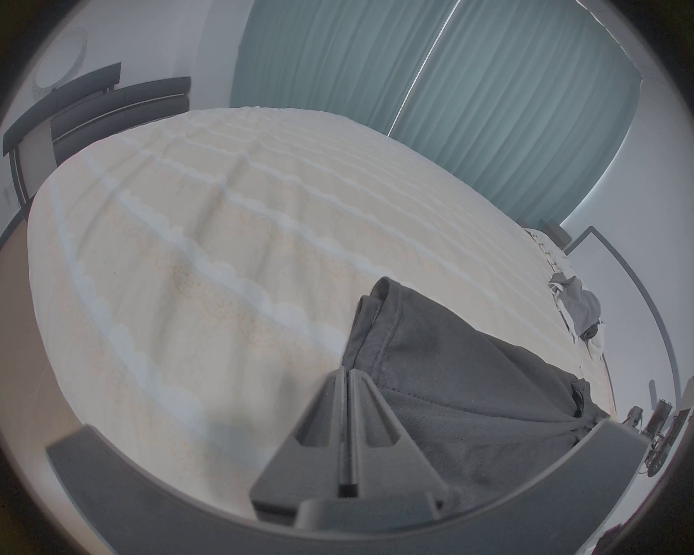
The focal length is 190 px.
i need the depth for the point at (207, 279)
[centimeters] 10.7 cm
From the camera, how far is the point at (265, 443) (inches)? 2.7 in
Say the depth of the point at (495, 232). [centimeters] 45.7 cm
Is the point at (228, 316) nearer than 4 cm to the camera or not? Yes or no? no
